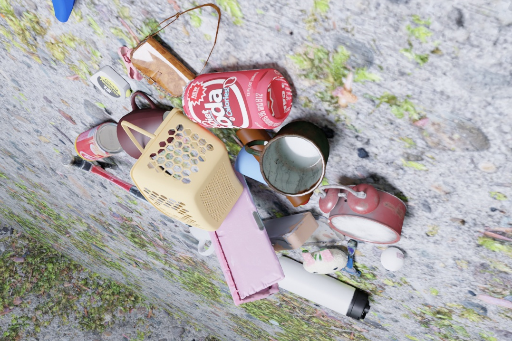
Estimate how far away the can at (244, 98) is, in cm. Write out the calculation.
Endpoints: (182, 98), (292, 98)
Actual span: about 14.6 cm
Span in pixels = 292 - 182 = 110 px
Focal length: about 440 px
Distance = focal length * actual span / span in pixels = 440 * 14.6 / 110 = 58.4 cm
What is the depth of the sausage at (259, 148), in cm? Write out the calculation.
Endpoints: (241, 128), (306, 203)
Actual span: about 14.9 cm
Span in pixels = sqrt((306 - 241)^2 + (203 - 128)^2) = 99 px
Distance = focal length * actual span / span in pixels = 440 * 14.9 / 99 = 66.2 cm
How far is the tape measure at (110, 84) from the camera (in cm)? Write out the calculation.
Endpoints: (99, 69), (128, 96)
Actual span: about 6.9 cm
Span in pixels = sqrt((128 - 99)^2 + (96 - 69)^2) = 40 px
Distance = focal length * actual span / span in pixels = 440 * 6.9 / 40 = 75.9 cm
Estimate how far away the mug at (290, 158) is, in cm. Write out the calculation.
Endpoints: (293, 121), (293, 196)
Actual span: about 10.2 cm
Span in pixels = 196 - 121 = 75 px
Distance = focal length * actual span / span in pixels = 440 * 10.2 / 75 = 59.8 cm
